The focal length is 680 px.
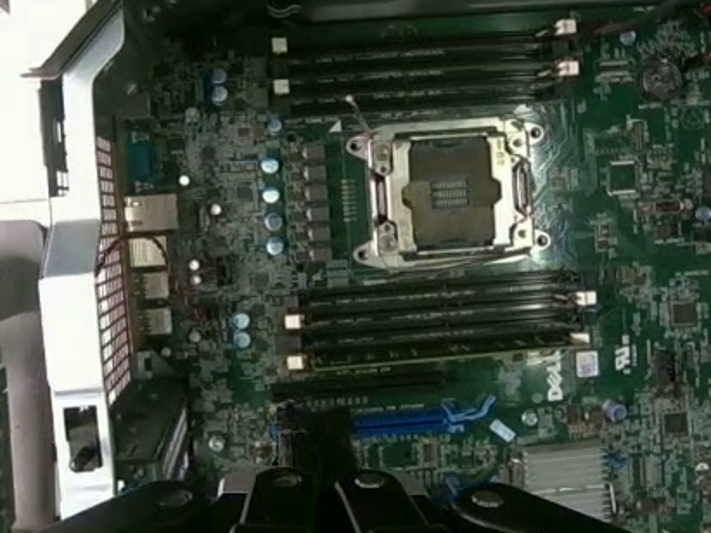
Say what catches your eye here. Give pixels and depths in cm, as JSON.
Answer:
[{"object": "CPU socket", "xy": [445, 194], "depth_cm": 35.5}]

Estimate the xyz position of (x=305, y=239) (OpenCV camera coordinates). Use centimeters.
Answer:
(-2.6, -1.4, 34.9)

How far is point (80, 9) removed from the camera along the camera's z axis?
19.0cm

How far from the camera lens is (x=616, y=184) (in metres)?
0.370

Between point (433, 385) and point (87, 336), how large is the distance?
20.8 centimetres

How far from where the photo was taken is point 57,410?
0.196 m

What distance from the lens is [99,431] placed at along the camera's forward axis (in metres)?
0.199

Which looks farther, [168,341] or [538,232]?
[538,232]

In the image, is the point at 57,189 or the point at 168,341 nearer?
the point at 57,189

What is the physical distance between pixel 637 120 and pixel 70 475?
1.047 feet

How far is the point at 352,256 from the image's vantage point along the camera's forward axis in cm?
35.3

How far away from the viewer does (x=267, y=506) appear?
102 millimetres

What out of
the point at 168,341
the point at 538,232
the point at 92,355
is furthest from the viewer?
the point at 538,232

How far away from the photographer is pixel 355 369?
35.8 centimetres

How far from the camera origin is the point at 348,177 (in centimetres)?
35.0

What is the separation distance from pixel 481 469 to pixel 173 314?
18.1 centimetres

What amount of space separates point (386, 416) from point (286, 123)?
0.524 ft

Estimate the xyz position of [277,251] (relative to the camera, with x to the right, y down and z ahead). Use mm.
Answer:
(-40, -8, 341)
